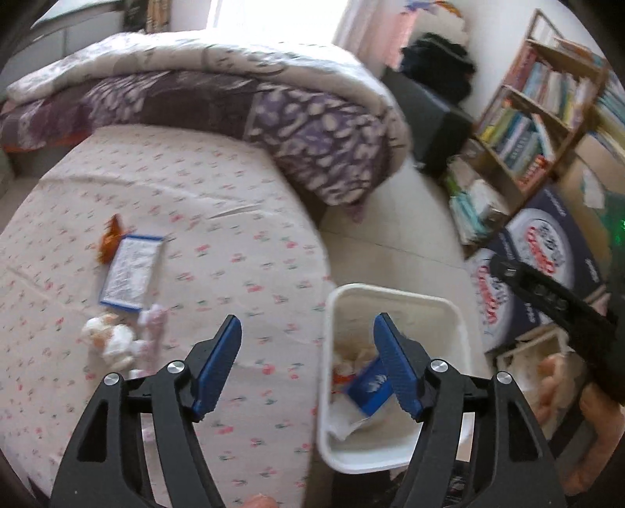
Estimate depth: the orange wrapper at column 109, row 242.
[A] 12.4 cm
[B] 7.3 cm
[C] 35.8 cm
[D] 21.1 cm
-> D
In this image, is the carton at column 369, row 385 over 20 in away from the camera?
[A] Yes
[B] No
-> B
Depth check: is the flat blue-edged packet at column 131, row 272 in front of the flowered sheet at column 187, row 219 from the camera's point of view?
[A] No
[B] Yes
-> B
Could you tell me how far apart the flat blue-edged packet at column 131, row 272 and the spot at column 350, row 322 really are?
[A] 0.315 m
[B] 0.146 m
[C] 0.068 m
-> A
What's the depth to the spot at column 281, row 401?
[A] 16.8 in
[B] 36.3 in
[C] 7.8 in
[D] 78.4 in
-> C
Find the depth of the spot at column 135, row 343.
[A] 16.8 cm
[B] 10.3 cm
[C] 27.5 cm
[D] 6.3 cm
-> A
